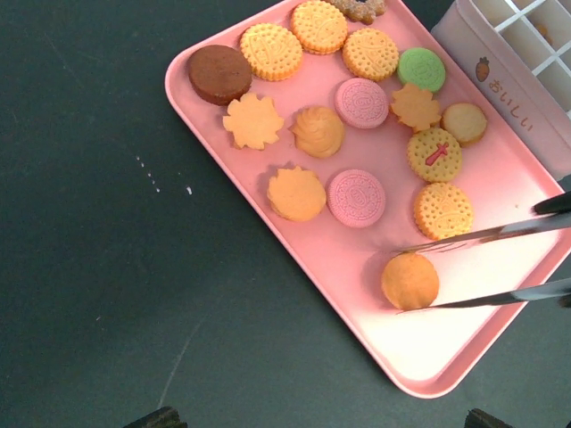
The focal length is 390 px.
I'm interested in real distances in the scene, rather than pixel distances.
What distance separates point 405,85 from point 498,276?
0.563 ft

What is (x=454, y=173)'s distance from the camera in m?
0.301

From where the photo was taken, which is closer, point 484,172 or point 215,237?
point 215,237

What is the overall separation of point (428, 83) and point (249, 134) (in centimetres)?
16.0

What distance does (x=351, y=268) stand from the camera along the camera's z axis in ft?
0.903

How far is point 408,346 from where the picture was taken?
0.874 feet

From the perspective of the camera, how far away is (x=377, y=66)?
31.2 centimetres

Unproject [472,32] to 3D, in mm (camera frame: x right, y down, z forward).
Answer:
(155, -150, 307)

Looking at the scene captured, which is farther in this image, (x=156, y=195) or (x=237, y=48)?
(x=237, y=48)

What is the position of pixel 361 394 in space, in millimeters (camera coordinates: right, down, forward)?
(52, 122, 256)

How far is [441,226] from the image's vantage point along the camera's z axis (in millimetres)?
283

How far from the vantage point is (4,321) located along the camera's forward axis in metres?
0.242

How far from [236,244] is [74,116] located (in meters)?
0.142

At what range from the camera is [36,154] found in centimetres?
27.0

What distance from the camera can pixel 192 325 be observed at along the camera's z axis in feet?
0.833

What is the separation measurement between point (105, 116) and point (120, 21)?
7.9cm

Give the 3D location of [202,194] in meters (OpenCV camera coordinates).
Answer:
(-0.057, -0.013, 0.277)

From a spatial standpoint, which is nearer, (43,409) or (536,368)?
(43,409)

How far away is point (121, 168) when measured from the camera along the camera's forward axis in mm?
275

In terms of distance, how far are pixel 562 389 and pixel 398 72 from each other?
0.283 meters

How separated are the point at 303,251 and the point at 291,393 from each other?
0.305 feet
